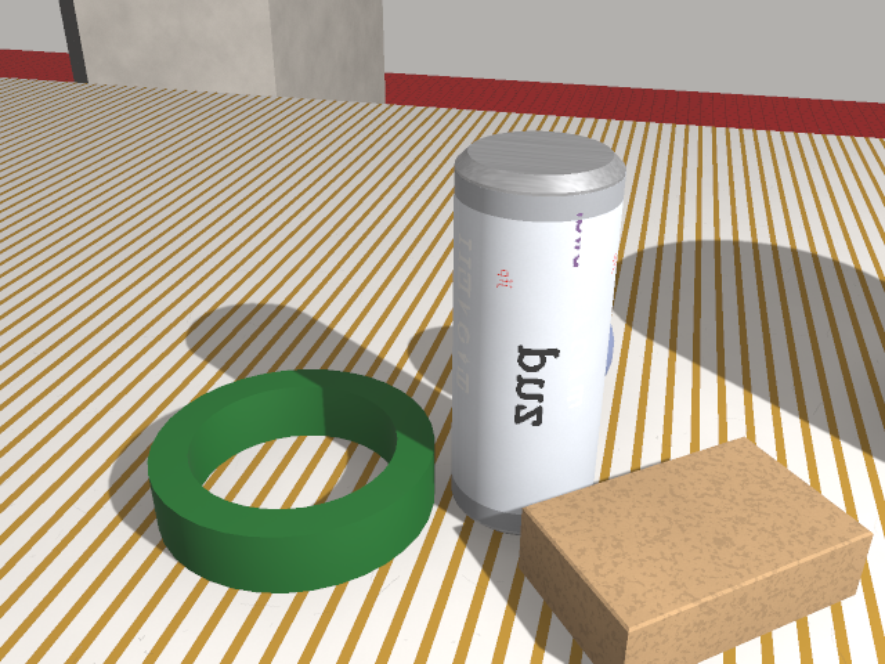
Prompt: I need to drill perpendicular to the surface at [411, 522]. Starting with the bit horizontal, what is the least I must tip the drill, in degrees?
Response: 0

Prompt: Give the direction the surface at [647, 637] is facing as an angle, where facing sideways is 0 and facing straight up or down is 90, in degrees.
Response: 0

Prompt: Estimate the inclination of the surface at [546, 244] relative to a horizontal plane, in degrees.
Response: 90

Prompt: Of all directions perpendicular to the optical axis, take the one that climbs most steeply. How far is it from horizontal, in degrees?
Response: 61

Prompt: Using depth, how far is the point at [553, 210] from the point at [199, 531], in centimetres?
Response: 15.2

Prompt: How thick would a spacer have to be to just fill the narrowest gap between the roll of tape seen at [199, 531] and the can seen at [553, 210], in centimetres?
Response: 0.6

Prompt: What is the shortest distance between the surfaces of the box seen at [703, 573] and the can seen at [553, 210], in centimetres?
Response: 0.7

